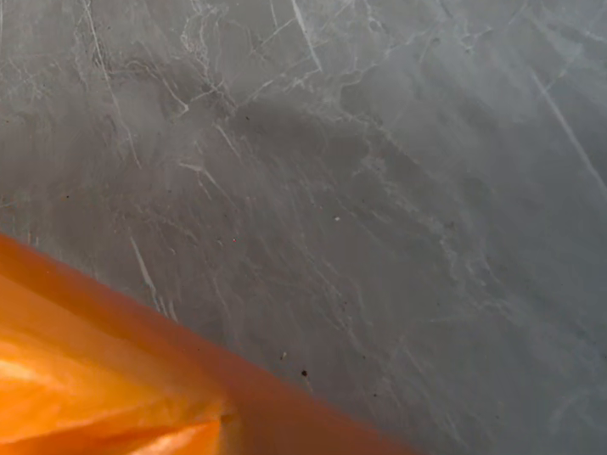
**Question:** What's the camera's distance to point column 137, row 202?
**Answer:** 27.5 centimeters

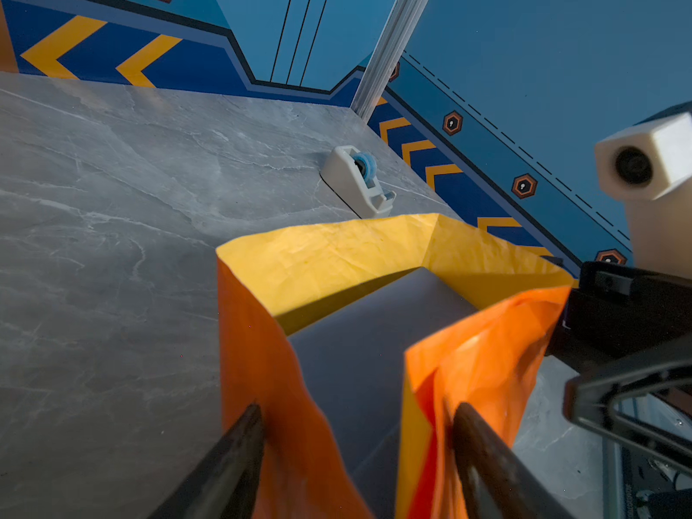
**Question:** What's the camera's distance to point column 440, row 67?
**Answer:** 60.7 centimeters

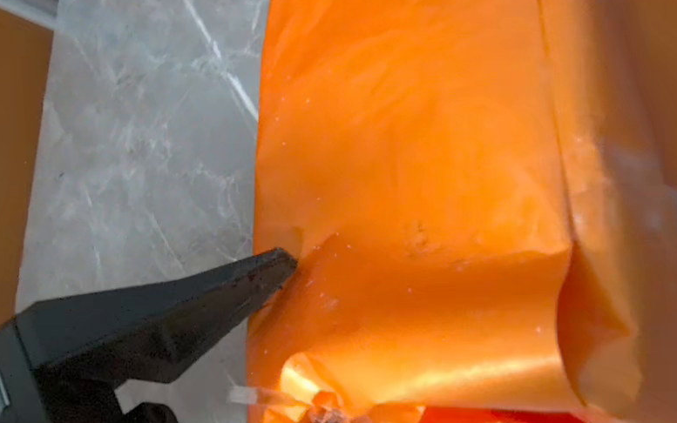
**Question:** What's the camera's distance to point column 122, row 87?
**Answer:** 57.1 centimeters

